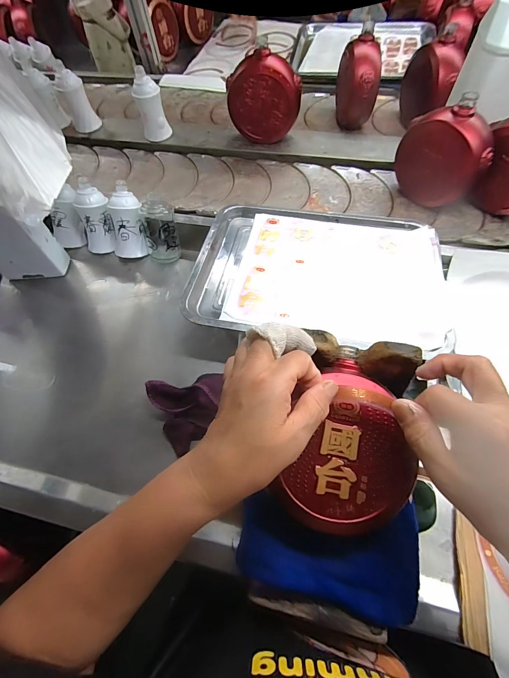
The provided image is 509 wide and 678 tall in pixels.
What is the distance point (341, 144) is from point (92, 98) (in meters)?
0.669

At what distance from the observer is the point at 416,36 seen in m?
0.804

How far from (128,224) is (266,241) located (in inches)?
9.40

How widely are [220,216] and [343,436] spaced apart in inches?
15.68

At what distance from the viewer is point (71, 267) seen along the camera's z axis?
1.856 ft

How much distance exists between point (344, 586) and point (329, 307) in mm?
304

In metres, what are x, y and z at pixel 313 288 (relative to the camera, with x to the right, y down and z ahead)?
(0.085, -0.073, 0.445)

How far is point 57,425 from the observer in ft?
2.181

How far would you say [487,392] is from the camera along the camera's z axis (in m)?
0.216

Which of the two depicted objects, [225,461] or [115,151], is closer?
[225,461]

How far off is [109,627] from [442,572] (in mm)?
312

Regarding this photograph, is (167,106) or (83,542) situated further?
(167,106)

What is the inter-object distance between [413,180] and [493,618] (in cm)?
59.3

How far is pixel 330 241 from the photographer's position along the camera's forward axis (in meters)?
0.489

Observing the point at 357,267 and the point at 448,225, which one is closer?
the point at 357,267

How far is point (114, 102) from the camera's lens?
0.814 m

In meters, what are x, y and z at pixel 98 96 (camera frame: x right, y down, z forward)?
(-0.417, -0.646, 0.818)

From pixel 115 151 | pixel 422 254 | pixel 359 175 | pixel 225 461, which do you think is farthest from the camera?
pixel 115 151

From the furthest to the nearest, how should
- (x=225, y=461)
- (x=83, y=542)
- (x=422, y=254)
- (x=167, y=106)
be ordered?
(x=167, y=106)
(x=422, y=254)
(x=83, y=542)
(x=225, y=461)

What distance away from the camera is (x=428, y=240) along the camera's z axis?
0.462 metres

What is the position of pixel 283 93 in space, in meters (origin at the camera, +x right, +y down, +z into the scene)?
(0.054, -0.451, 0.564)

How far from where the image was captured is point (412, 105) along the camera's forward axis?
25.33 inches

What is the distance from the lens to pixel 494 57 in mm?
441
